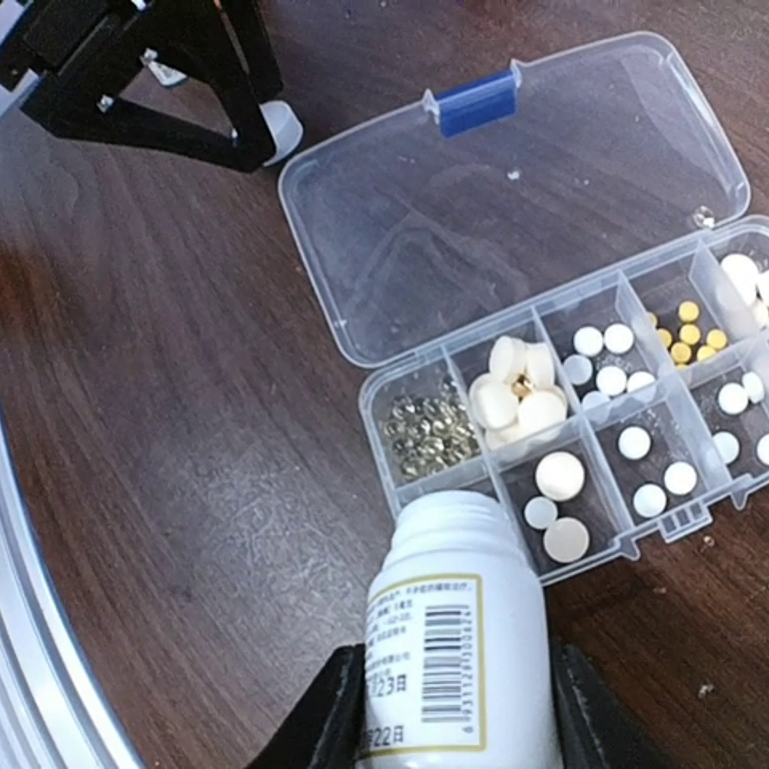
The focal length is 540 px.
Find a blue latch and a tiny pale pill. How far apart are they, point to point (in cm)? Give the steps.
Blue latch: at (481, 103), depth ≈ 14.7 cm
Tiny pale pill: at (566, 540), depth ≈ 12.9 cm
Difference across the image ≈ 12.4 cm
Depth difference = 14.7 - 12.9 = 1.8 cm
Straight-line distance = sqrt(difference across the image^2 + depth difference^2) = sqrt(12.4^2 + 1.8^2) = 12.5 cm
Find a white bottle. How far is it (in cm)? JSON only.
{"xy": [457, 624], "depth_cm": 7.7}
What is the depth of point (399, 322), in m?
0.166
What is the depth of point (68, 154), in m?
0.272
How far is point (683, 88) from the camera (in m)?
0.142
